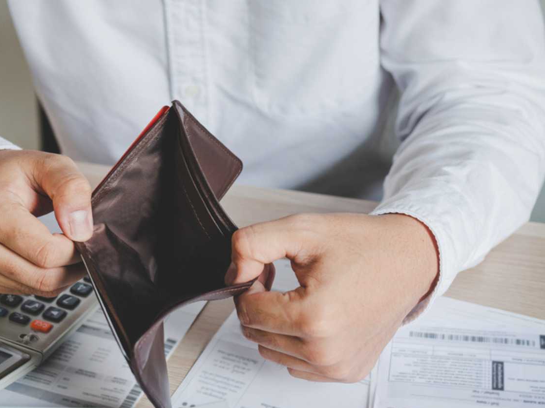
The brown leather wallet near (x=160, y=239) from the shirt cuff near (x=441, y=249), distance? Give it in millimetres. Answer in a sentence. The distance of the brown leather wallet near (x=160, y=239) from the shirt cuff near (x=441, y=249) is about 180 millimeters.
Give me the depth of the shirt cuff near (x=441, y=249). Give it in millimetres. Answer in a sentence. Seen from the camera, the shirt cuff near (x=441, y=249) lies at a depth of 610 millimeters.
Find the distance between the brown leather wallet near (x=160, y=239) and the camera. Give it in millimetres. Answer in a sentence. In camera coordinates, the brown leather wallet near (x=160, y=239) has a depth of 615 millimeters.
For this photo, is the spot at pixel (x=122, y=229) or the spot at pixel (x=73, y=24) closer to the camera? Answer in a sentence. Looking at the spot at pixel (x=122, y=229) and the spot at pixel (x=73, y=24), the camera sits closer to the spot at pixel (x=122, y=229).
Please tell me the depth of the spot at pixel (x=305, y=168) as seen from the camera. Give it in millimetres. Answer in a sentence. Along the camera's viewing axis, the spot at pixel (x=305, y=168) is 933 millimeters out.
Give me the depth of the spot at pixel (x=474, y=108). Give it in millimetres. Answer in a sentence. Looking through the camera, the spot at pixel (x=474, y=108) is about 748 millimeters away.
